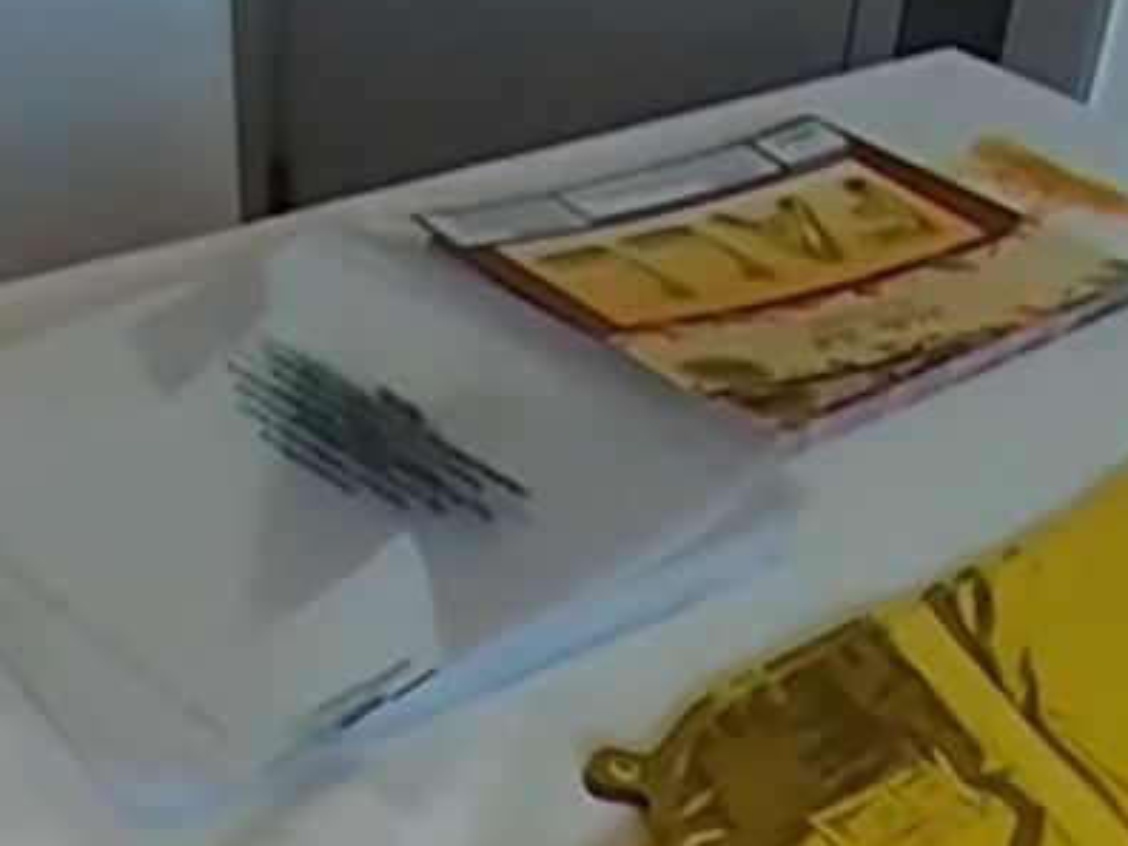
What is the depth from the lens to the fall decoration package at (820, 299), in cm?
67.0
